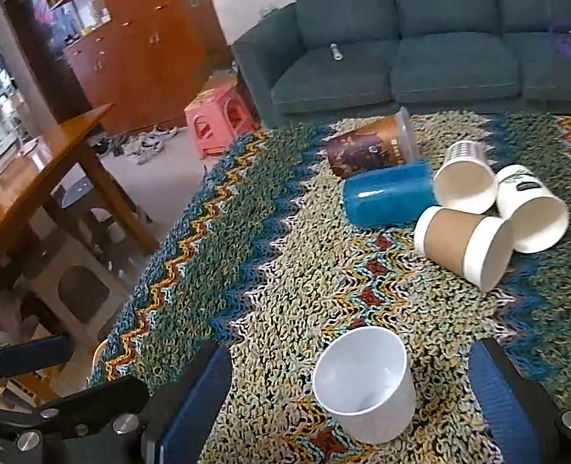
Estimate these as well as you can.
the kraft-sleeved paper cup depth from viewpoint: 304 mm.
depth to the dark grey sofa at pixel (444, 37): 1653 mm.
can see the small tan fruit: No.
